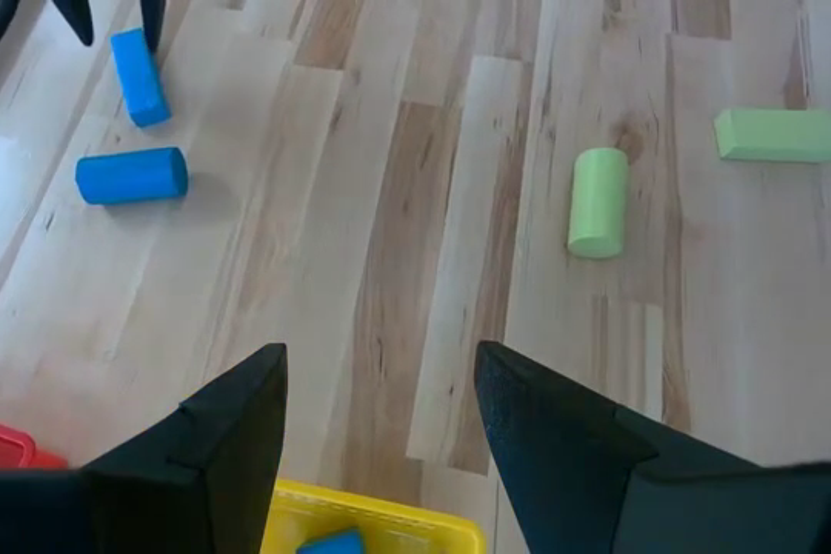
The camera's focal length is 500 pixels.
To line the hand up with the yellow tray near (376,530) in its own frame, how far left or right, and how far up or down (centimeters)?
It's 0.7 cm to the right and 15.3 cm down.

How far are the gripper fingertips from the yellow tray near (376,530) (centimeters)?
About 18.4 cm from the yellow tray near (376,530).

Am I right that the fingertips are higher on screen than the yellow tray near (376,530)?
Yes.

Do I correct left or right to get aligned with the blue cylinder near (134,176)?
My answer: left.

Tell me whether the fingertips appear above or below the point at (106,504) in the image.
In the image, the fingertips are above the point at (106,504).

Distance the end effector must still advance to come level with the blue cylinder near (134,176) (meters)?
0.216 m along the approach axis.

